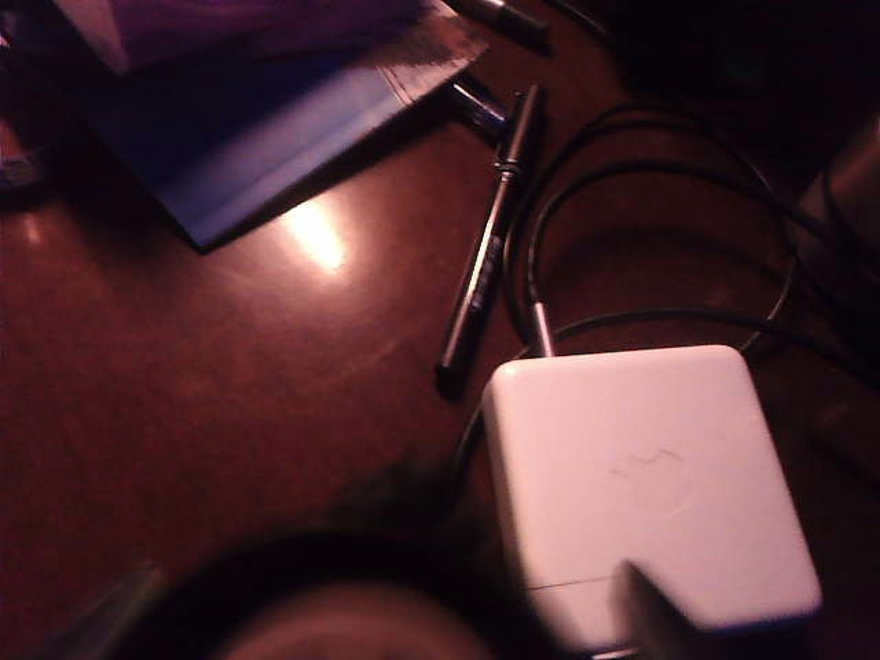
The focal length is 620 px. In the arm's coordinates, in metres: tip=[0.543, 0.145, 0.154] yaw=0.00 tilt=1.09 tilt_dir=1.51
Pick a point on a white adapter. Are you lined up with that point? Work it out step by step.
White adapter: at (637, 454)
Where the gripper would land if lowered straight down: (375, 631)
Offset right in the image ~ 0.068 m
Offset up in the image ~ 0.044 m
Image right, in the arm's axes = (cos(yaw), sin(yaw)) = (cos(0.00), sin(0.00)) = (1.000, 0.000)
Image up, in the arm's axes = (-sin(yaw), cos(yaw)) = (0.000, 1.000)
Move = offset right * image right + offset up * image up = 0.068 * (1.000, 0.000) + 0.044 * (0.000, 1.000) = (0.068, 0.044) m
Target = tip + move = (0.543, 0.145) + (0.068, 0.044) = (0.611, 0.189) m
Distance to move = sqrt(0.068**2 + 0.044**2) = 0.081 m
Lined up (within 0.02 m)? 0.081 >= 0.02, so no
